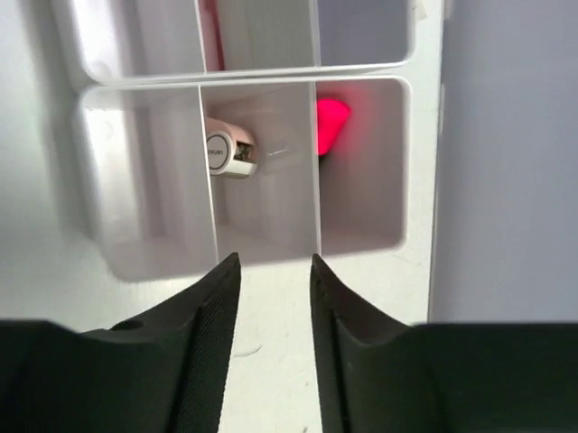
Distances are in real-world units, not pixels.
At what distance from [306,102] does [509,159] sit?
1.094 feet

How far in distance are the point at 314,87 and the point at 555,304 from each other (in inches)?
15.16

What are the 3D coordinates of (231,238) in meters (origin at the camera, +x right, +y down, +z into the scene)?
(-0.039, 0.011, 0.238)

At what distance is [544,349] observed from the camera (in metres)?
0.032

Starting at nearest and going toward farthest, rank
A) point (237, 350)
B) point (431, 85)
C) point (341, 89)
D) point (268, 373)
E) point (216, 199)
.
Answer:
1. point (341, 89)
2. point (216, 199)
3. point (237, 350)
4. point (268, 373)
5. point (431, 85)

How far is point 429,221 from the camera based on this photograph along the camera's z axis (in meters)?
0.456

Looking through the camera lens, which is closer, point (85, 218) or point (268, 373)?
point (85, 218)

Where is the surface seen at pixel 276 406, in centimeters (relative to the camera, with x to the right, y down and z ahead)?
(-1.2, 18.4, 35.0)

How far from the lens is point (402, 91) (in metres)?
0.185

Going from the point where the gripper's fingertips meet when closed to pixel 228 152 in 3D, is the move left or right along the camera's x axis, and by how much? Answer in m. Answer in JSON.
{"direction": "left", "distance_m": 0.028}

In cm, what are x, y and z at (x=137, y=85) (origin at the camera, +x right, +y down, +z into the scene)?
(-6.8, -6.1, 15.7)

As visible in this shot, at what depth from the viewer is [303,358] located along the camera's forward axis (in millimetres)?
362

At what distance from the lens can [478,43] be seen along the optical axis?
415 millimetres

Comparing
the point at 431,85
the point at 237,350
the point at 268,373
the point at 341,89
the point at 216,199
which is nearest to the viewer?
the point at 341,89

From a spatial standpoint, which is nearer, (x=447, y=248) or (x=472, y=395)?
(x=472, y=395)

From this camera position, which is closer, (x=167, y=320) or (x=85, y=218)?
(x=167, y=320)

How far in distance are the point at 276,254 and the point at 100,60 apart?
159mm

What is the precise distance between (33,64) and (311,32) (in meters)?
0.157

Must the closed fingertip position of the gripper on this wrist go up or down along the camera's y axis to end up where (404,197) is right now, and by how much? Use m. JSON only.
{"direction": "up", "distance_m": 0.030}

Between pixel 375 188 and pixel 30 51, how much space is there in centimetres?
21.1

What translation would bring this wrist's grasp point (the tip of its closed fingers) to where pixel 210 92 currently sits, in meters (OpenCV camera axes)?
(-0.033, -0.082, 0.029)

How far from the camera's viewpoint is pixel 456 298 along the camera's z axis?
19.15 inches

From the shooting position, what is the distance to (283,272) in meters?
0.328

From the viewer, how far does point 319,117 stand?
205mm

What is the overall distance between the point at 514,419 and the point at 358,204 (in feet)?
0.652

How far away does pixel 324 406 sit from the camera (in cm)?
8.9

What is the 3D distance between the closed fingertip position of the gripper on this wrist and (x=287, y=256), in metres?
0.046
